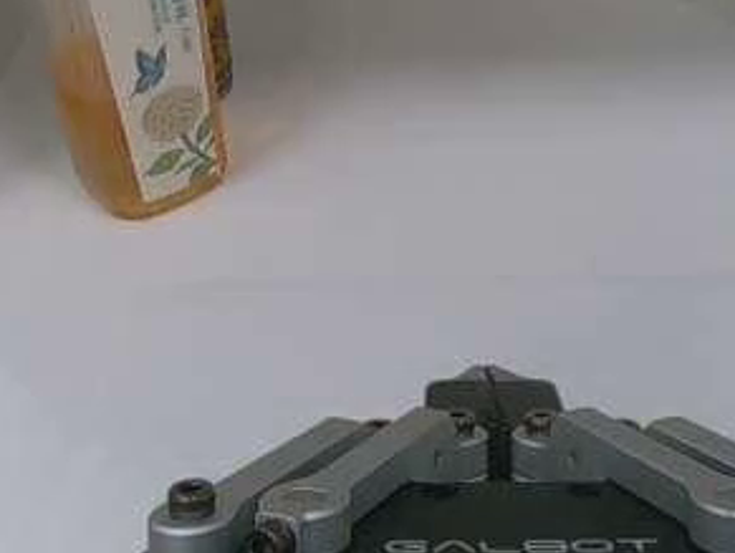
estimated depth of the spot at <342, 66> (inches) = 19
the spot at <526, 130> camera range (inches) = 17
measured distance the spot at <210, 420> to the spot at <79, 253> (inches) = 4
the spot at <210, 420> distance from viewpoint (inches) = 13
